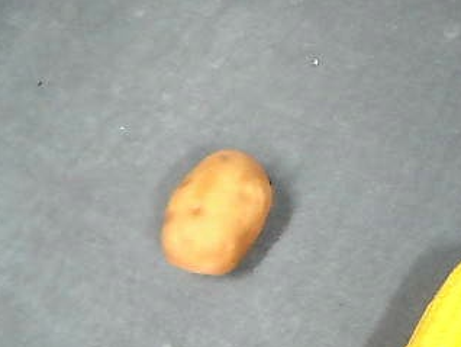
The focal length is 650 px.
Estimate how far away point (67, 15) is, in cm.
57.9
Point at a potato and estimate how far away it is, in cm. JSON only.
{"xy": [216, 214], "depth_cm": 40.9}
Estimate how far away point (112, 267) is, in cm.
46.5
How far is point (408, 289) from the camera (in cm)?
42.5
